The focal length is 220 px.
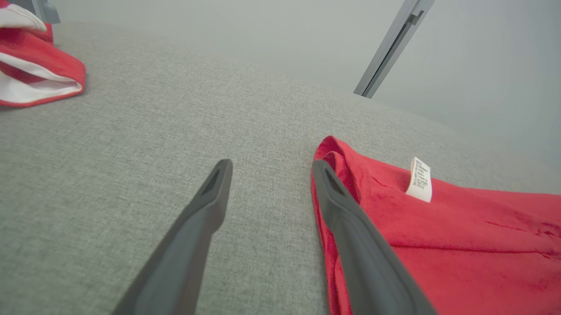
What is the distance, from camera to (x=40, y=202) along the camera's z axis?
0.118m

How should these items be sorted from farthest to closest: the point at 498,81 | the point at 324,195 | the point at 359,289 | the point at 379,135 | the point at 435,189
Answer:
the point at 498,81, the point at 379,135, the point at 435,189, the point at 324,195, the point at 359,289

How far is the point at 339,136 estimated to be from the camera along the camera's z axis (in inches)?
9.28

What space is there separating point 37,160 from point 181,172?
9.2cm

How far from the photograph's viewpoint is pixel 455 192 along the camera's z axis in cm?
19.9

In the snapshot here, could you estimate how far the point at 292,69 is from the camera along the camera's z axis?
25.25 inches

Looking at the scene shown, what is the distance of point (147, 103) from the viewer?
0.199m

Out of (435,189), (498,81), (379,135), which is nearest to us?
(435,189)

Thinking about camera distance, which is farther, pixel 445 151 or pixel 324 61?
pixel 324 61

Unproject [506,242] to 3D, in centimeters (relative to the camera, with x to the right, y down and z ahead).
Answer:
(19.3, 7.7, 17.2)

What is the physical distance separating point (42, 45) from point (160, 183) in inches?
7.28

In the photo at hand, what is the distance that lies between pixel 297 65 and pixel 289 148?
19.91 inches

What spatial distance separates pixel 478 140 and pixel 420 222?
30.7cm

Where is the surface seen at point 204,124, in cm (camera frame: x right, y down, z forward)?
(-6.9, -2.5, 19.8)

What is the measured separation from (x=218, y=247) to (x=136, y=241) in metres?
0.045

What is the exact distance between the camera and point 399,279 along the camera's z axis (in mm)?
55

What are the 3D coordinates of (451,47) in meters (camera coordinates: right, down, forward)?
(0.465, -0.282, 0.562)

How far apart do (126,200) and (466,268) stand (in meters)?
0.241

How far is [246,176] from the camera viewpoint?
0.167 m

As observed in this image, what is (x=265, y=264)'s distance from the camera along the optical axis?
0.418 ft

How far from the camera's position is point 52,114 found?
0.163m

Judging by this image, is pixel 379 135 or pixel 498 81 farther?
pixel 498 81

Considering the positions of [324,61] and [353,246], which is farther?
[324,61]
